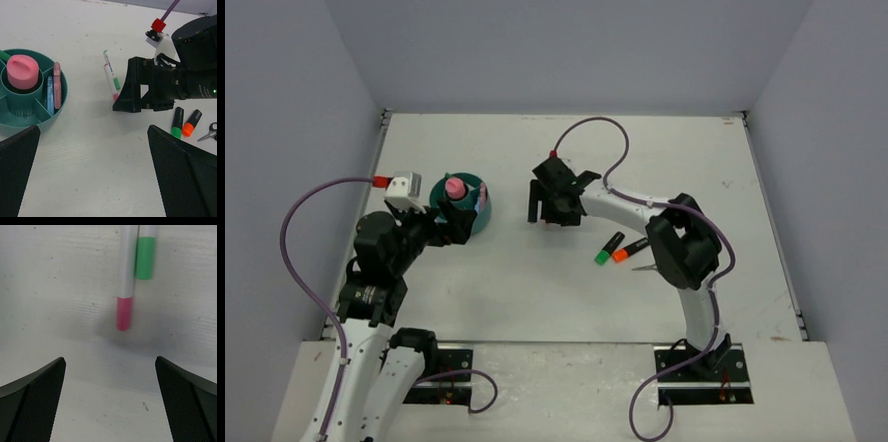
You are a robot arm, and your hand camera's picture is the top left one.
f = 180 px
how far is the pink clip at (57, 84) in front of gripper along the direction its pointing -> 16.3 centimeters.
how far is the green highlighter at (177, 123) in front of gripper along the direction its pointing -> 20.6 centimeters.
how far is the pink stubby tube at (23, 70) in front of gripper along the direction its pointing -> 11.7 centimeters.
